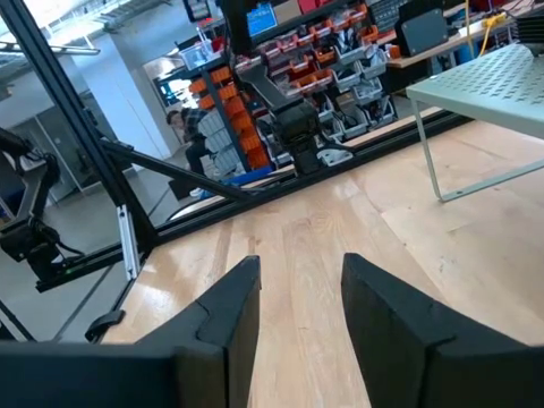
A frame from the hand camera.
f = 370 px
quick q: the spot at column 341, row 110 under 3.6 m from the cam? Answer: Yes.
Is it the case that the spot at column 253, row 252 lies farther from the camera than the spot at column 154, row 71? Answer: No.
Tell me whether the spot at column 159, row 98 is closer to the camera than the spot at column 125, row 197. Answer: No.
